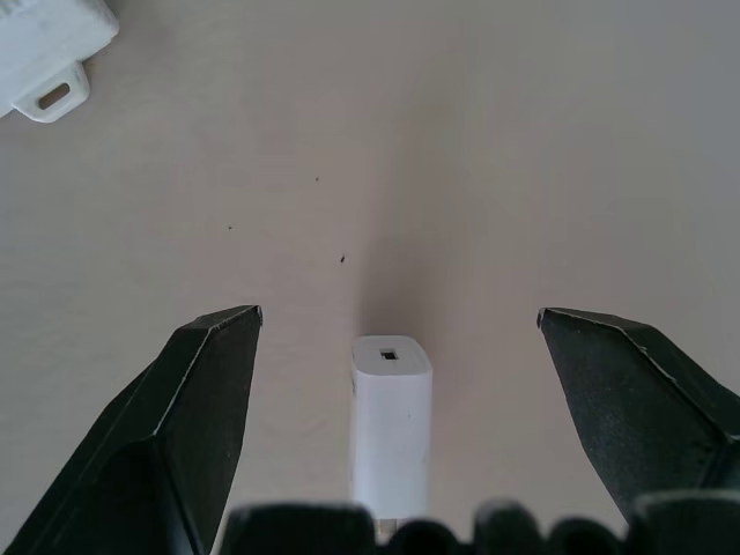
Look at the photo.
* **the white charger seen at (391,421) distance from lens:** 136mm
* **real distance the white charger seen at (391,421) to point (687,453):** 84mm
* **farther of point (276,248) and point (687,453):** point (276,248)
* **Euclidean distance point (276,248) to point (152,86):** 64mm
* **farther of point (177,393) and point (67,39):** point (67,39)
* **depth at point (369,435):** 138mm
